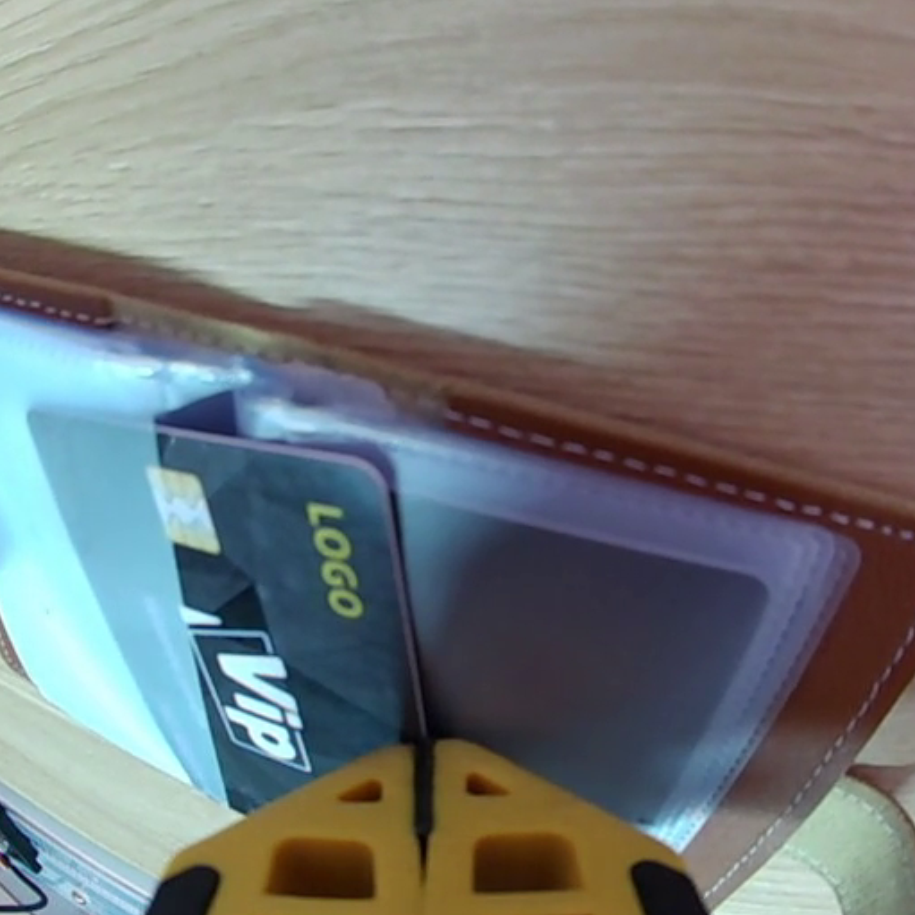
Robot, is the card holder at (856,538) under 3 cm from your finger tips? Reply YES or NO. NO
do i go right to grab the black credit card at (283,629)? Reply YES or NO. NO
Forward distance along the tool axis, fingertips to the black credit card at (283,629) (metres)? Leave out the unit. 0.009
